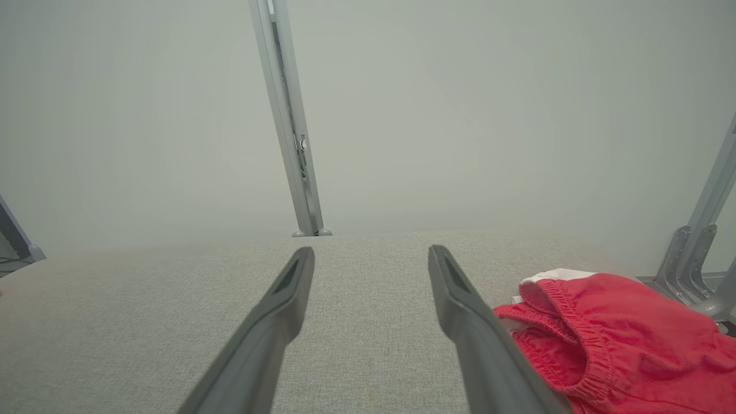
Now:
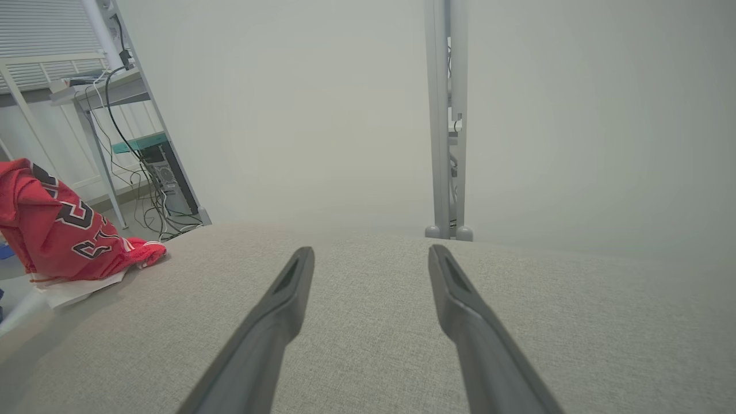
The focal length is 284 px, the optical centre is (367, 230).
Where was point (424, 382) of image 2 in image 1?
hidden
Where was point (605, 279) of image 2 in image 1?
[393, 245]
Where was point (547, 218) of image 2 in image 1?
[381, 214]
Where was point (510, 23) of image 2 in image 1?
[329, 67]
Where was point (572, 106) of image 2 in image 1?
[381, 129]
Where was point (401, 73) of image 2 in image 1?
[247, 100]
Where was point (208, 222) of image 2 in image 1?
[42, 257]
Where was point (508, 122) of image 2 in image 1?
[340, 141]
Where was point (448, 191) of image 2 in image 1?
[305, 199]
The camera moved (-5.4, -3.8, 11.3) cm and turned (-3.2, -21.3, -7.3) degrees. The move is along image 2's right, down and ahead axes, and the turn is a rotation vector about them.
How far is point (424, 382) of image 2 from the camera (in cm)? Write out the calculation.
Match in image 1: hidden, so can't triangulate
Depth by eye ≈ 21.3 cm
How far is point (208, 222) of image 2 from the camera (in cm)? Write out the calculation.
Match in image 1: (42, 257)
Lens distortion: too large to triangulate
Depth by eye ≈ 117.2 cm
